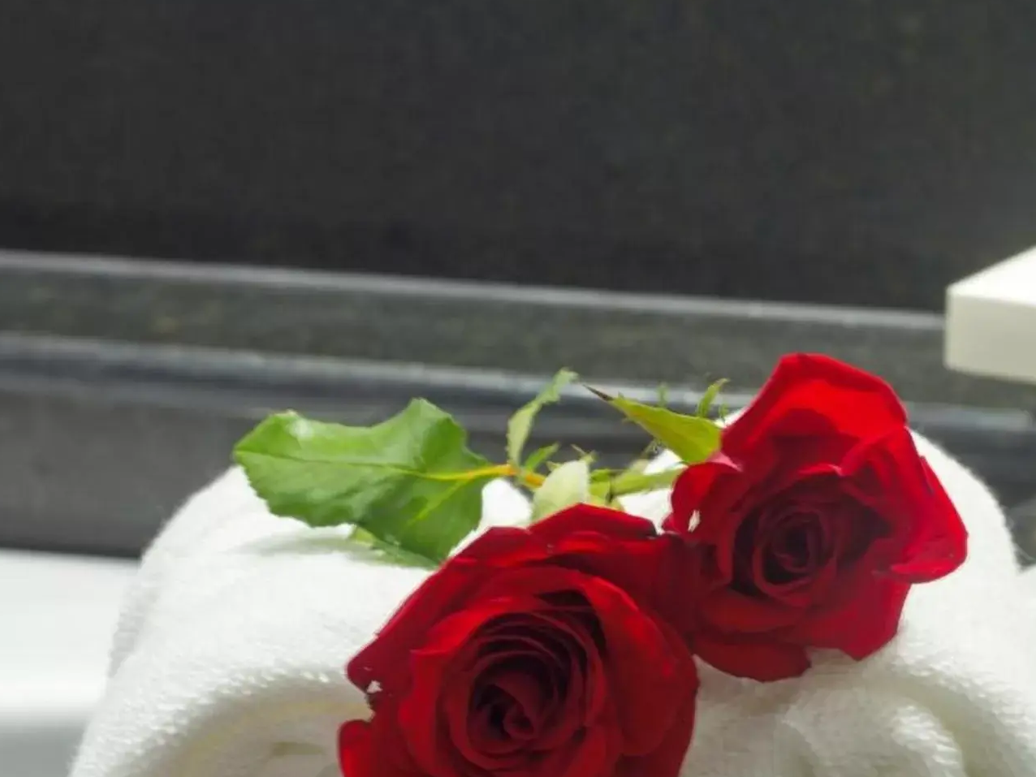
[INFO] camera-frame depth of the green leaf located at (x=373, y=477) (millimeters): 657
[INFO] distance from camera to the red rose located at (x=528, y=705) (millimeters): 592
